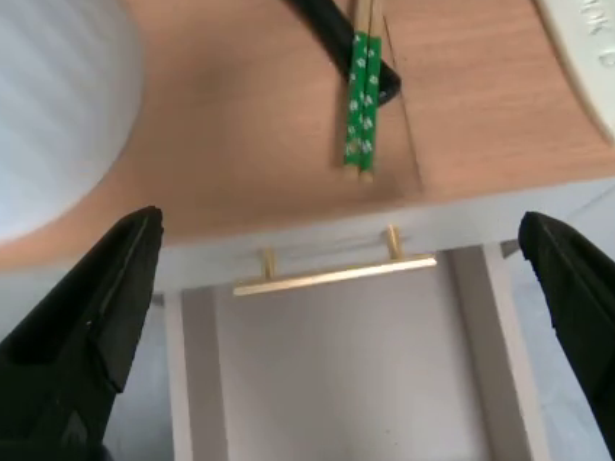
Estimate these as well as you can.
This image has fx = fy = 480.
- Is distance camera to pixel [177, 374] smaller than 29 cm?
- No.
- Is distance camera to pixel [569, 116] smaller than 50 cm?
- Yes.
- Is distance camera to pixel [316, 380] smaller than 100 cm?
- Yes.
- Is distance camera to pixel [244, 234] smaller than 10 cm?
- No.
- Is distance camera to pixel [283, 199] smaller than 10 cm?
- No.
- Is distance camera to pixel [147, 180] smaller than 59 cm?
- Yes.
